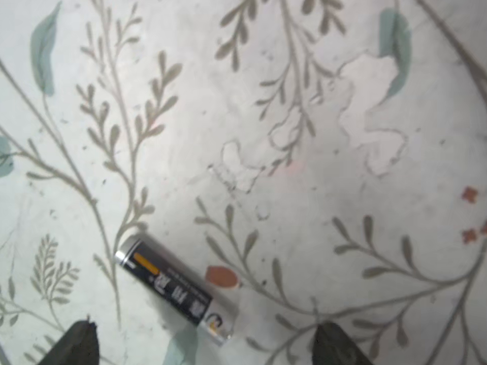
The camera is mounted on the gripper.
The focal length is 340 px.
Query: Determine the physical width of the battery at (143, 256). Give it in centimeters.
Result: 1.2 cm
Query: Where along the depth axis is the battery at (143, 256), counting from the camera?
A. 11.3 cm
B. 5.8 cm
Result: A. 11.3 cm
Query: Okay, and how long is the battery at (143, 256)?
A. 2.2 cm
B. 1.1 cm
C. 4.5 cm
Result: C. 4.5 cm
